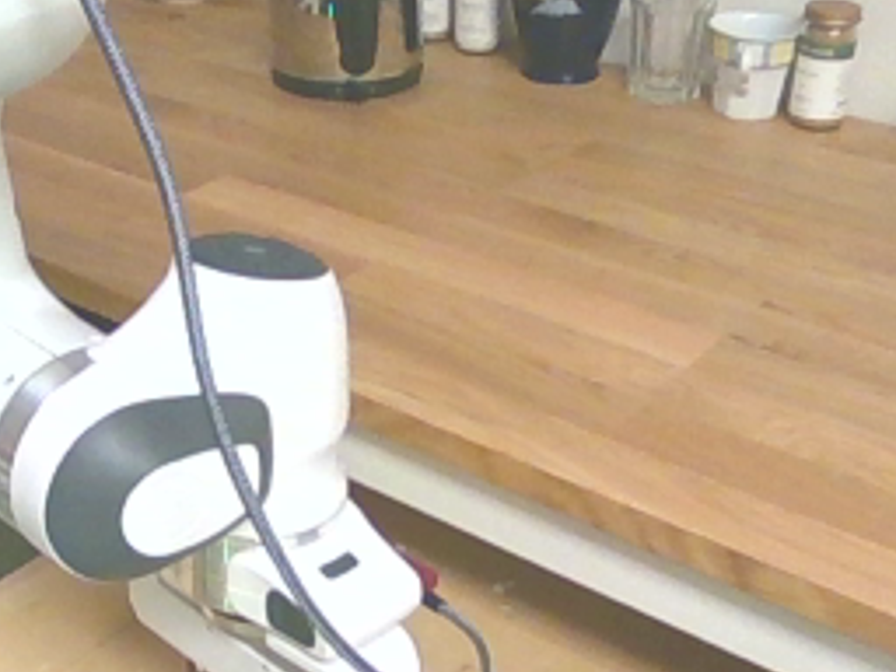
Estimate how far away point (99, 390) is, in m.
0.562
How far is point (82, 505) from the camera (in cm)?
54.9
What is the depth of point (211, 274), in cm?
59.3
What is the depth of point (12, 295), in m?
0.628
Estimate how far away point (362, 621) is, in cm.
63.4
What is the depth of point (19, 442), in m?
0.568
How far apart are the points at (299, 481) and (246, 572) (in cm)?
5.1
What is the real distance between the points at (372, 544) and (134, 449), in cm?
16.5
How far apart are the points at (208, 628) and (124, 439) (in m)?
0.209
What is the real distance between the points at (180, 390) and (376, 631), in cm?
15.8
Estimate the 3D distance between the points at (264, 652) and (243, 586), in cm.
6.0
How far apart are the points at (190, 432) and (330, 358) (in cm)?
9.1
